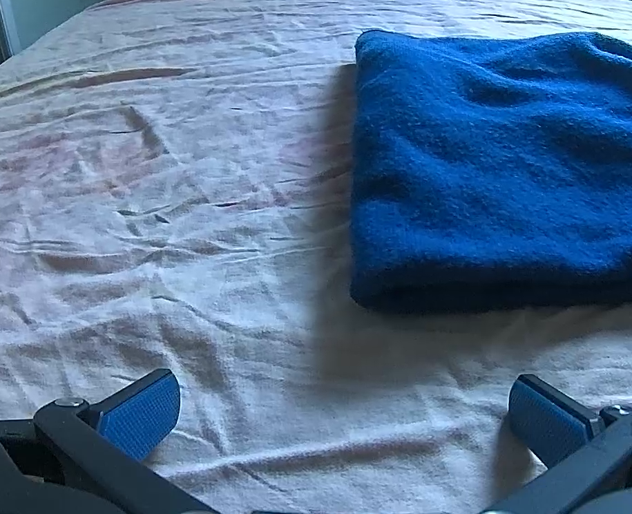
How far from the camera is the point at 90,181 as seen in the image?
276 mm

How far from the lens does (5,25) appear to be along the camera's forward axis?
0.80 meters

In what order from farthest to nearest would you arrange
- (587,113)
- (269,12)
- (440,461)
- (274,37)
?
(269,12) → (274,37) → (587,113) → (440,461)

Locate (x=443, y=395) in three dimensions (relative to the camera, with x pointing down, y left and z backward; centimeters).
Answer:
(4.4, -4.0, -15.6)

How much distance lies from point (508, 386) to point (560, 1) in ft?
2.18

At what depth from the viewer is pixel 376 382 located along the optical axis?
0.531ft

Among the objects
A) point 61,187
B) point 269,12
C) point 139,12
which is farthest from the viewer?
point 139,12

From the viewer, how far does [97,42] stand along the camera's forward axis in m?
0.52

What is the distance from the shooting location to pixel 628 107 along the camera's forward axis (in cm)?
22.5

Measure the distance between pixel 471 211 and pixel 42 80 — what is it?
426 millimetres

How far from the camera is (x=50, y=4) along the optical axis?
3.119 feet

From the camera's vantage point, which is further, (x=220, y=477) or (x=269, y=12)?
(x=269, y=12)

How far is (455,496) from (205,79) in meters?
0.35

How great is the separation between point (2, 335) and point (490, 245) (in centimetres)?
19.5

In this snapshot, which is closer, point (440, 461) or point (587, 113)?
point (440, 461)

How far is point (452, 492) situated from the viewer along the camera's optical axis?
0.13 metres

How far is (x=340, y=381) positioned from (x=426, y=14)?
481mm

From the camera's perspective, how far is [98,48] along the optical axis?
1.634ft

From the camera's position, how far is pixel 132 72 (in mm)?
409

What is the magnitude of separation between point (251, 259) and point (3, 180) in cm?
19.6

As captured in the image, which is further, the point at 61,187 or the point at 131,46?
the point at 131,46

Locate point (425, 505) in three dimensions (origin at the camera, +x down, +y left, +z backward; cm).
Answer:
(6.9, -3.0, -12.9)

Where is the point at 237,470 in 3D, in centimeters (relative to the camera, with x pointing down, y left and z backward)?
(6.3, 2.4, -14.1)
